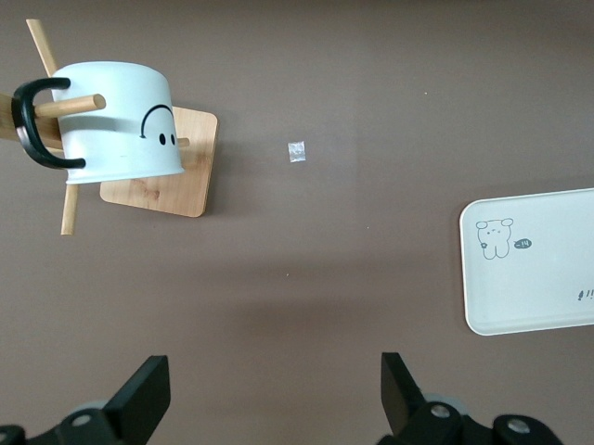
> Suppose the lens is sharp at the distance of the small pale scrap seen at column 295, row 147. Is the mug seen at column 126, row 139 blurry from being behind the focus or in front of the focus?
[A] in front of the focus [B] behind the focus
[A]
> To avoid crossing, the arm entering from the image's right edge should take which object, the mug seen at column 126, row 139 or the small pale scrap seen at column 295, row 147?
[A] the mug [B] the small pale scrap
[B]
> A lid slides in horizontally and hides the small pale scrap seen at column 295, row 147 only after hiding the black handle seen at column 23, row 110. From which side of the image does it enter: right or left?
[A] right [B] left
[B]
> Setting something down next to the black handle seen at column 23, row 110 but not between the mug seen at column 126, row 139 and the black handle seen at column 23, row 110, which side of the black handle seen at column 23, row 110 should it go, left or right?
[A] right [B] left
[B]
